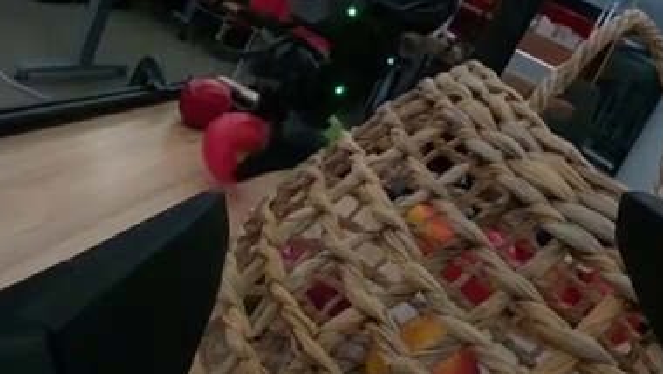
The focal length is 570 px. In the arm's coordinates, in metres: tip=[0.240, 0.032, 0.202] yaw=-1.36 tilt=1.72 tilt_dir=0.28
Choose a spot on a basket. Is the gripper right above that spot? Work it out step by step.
Basket: at (482, 257)
Spot straight below the gripper: below the image
Error right in the image ≈ 0.029 m
Error up in the image ≈ 0.046 m
Image right, in the arm's axes = (cos(yaw), sin(yaw)) = (cos(-1.36), sin(-1.36)) = (0.209, -0.978)
Image up, in the arm's axes = (-sin(yaw), cos(yaw)) = (0.978, 0.209)
Move = error right × image right + error up × image up = 0.029 × (0.209, -0.978) + 0.046 × (0.978, 0.209) = (0.051, -0.019) m
New position = tip + move = (0.240, 0.032) + (0.051, -0.019) = (0.291, 0.013) m
Distance to move = √(0.051² + (-0.019)²) = 0.054 m
Lined up (within 0.02 m)? 0.054 ≥ 0.02, so no
